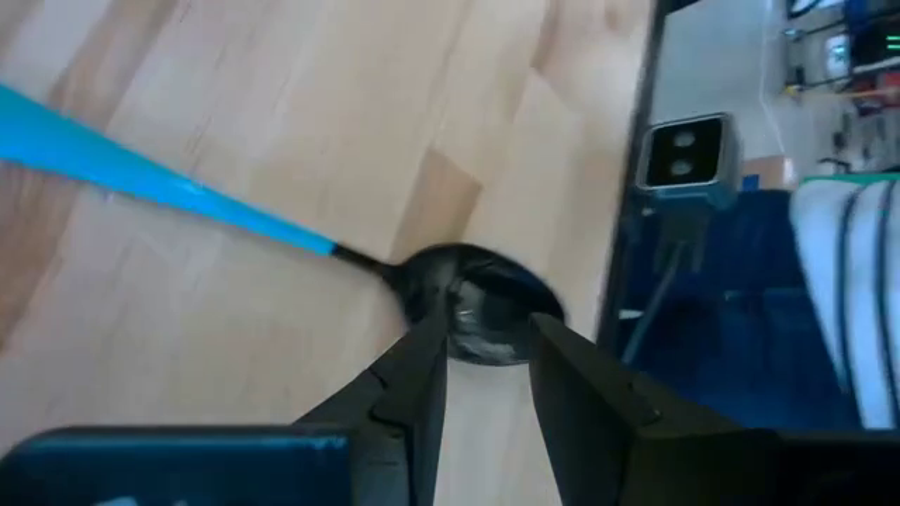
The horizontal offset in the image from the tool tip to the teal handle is nine centimetres left.
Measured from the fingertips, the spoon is five centimetres away.
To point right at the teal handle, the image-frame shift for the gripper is up.
